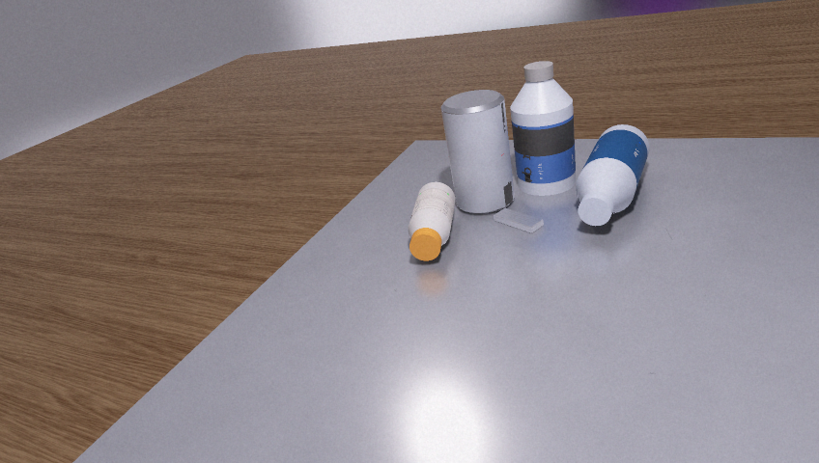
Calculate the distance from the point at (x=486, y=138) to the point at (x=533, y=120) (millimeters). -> 60 mm.
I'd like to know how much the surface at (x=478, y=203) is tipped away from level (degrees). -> 90 deg.
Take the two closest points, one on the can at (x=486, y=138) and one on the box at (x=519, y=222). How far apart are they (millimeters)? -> 6 mm.
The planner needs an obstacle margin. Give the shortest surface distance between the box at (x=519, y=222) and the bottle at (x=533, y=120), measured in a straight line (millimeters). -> 48 mm.
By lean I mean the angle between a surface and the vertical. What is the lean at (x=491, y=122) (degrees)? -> 0 deg.
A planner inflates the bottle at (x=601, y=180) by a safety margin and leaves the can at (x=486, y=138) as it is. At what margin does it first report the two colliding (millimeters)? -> 72 mm.
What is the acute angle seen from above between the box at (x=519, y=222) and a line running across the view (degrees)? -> 50 deg.
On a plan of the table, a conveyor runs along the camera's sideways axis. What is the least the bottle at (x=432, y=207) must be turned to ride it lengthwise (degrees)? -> 81 deg.
